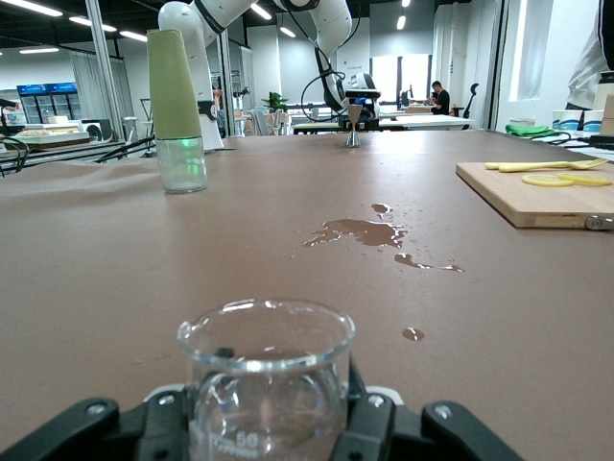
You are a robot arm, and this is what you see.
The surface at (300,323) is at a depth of 20.7 centimeters.
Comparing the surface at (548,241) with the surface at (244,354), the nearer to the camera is the surface at (244,354).
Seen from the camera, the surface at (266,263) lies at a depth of 30.5 centimeters.
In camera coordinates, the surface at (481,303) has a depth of 23.3 centimeters.
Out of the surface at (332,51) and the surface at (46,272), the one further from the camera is the surface at (332,51).
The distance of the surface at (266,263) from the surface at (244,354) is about 12.5 centimeters.
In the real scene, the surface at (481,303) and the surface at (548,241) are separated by 14.6 centimeters, point to point.
